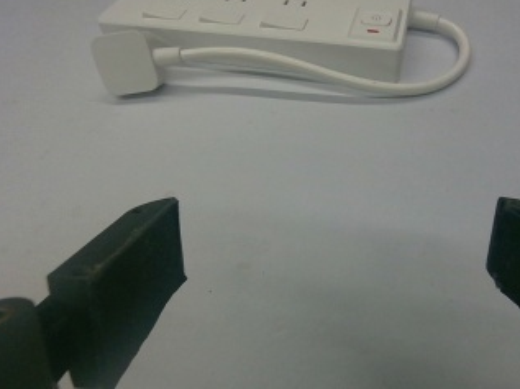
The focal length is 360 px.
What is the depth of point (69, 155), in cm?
20.8
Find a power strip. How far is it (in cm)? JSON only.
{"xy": [274, 27], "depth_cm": 22.8}
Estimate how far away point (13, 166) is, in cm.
20.5
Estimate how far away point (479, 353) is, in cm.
13.2
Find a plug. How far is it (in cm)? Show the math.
Position in the image: (122, 64)
Edge pixels: (97, 72), (151, 56)
Span in pixels = √((151 − 97)² + (72 − 56)²) = 56 px
Actual span ≈ 3.6 cm
Distance from the camera = focal length × actual span / span in pixels = 360 × 3.6 / 56 = 23.1 cm
